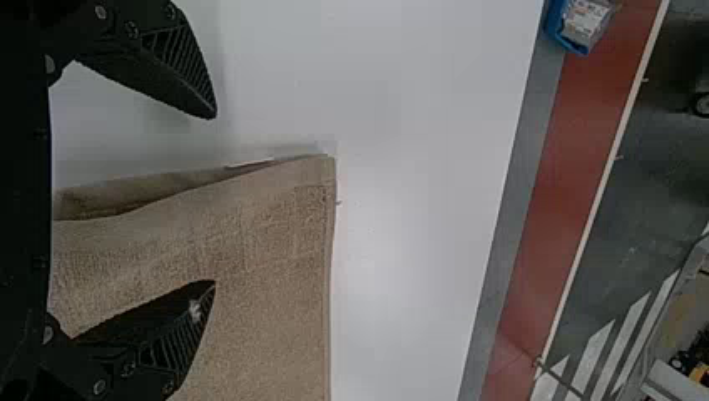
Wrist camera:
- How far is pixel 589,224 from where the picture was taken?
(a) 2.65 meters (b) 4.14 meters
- a
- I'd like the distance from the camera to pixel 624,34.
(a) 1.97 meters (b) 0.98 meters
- a
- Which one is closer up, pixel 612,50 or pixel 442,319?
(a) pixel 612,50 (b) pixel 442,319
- b
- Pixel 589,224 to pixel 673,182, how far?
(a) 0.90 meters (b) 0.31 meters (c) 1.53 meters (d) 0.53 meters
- c
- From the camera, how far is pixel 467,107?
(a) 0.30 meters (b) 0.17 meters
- a
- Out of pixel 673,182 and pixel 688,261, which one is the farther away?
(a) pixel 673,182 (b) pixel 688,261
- b
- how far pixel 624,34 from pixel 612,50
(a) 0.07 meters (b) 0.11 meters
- b
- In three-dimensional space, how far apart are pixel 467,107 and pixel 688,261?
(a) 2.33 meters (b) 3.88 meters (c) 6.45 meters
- c
